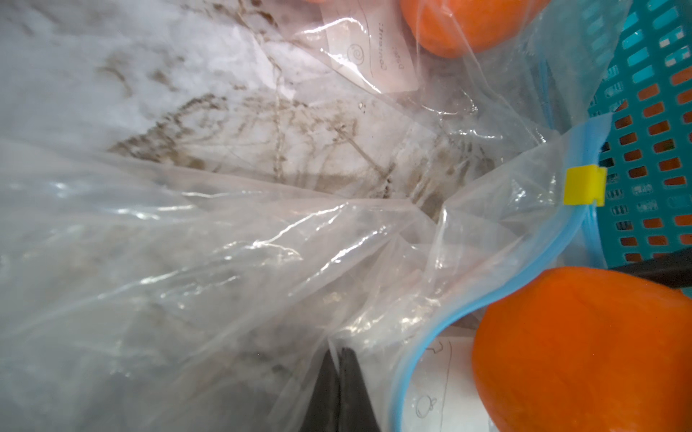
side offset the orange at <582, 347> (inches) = right 3
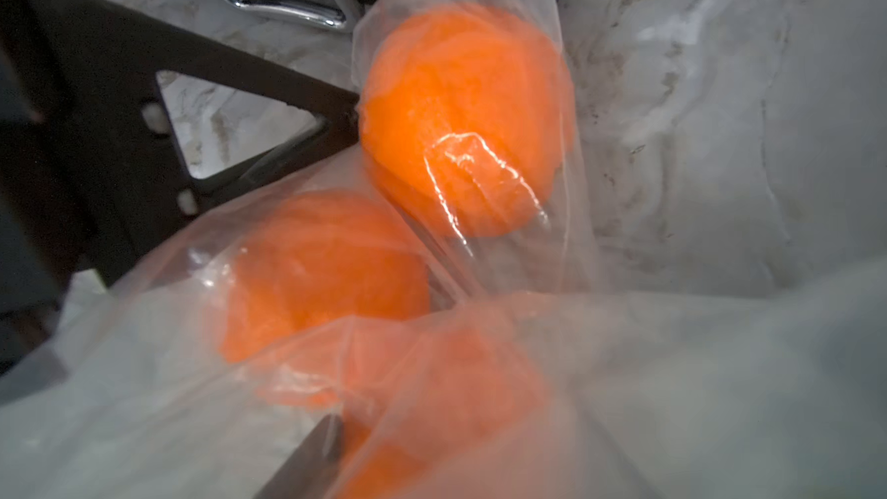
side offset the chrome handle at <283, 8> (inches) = left 4
